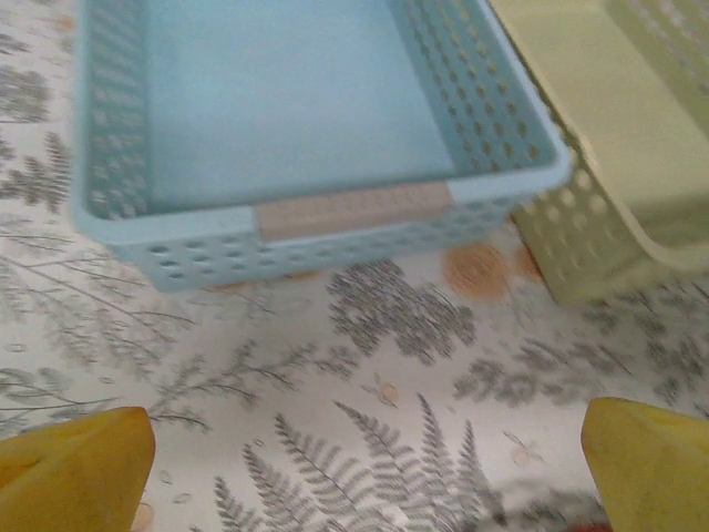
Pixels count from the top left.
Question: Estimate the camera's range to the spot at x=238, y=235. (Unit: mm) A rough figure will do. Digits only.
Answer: 162

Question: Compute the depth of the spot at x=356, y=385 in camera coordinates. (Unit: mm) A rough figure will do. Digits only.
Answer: 221

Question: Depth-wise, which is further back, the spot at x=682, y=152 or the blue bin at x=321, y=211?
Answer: spot at x=682, y=152

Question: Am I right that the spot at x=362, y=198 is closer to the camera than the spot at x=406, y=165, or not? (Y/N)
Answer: Y

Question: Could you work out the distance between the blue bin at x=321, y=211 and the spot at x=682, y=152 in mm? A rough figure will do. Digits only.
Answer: 311

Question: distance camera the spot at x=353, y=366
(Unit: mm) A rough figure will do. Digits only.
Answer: 225

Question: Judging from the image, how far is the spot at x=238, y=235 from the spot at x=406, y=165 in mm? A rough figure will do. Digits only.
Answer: 154

